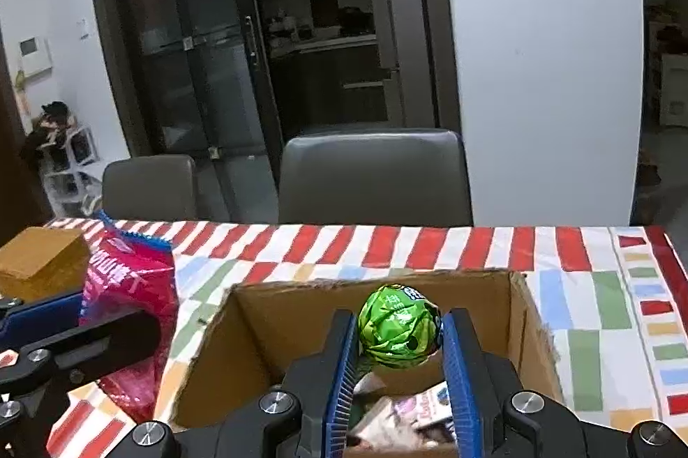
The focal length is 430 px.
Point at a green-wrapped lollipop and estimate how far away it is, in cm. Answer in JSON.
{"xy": [399, 321], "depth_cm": 11.4}
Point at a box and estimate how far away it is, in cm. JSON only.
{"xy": [267, 324], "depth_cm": 34.4}
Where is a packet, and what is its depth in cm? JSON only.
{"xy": [132, 271], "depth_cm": 12.5}
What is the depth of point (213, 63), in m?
1.60
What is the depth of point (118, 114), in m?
1.70
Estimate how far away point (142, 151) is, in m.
1.82
